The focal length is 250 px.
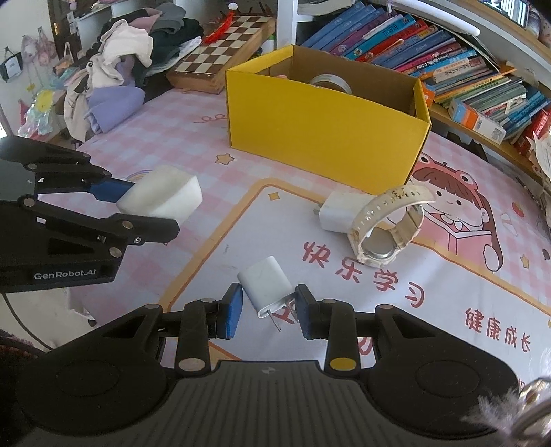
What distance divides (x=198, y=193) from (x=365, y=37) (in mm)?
551

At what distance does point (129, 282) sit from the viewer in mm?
220

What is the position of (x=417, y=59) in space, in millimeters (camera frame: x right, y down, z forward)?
(336, -376, 404)

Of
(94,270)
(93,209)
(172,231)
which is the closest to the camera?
(94,270)

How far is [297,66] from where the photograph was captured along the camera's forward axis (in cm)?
40.4

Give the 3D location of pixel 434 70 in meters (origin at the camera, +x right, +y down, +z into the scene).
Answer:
(0.377, -0.356, 0.402)

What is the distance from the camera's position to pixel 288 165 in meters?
0.33

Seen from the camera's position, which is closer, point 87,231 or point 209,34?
point 87,231

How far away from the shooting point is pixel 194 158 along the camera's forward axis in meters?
0.34

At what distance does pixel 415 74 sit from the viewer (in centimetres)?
43.5

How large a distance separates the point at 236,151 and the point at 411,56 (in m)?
0.46

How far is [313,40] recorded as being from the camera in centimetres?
50.5

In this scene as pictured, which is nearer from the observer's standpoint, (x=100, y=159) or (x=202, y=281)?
(x=202, y=281)

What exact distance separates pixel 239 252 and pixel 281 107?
166mm

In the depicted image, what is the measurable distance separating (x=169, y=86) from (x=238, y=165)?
36.4 centimetres

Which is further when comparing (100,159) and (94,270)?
(100,159)

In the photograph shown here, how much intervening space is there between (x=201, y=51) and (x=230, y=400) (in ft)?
2.09

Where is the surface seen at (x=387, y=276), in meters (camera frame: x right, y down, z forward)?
(0.118, 0.047, 0.229)

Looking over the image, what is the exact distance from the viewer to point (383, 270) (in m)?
0.23

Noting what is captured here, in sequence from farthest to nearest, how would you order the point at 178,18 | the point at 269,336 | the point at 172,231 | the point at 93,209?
the point at 178,18 → the point at 93,209 → the point at 269,336 → the point at 172,231

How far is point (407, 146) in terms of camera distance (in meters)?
0.23

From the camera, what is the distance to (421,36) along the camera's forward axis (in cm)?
36.4

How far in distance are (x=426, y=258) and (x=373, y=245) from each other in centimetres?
7.6
